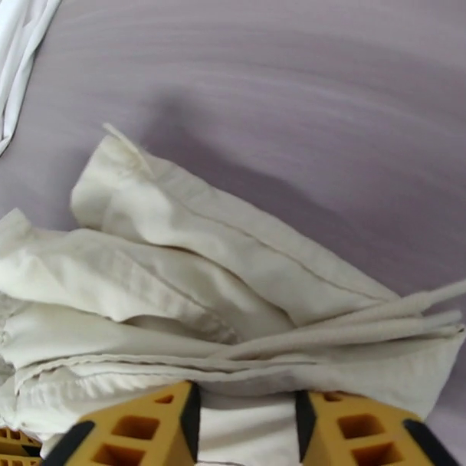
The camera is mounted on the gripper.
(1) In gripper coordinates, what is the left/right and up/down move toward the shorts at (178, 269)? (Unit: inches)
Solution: 1.0 in left; 1.2 in up
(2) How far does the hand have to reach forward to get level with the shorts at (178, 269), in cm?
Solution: 2.4 cm
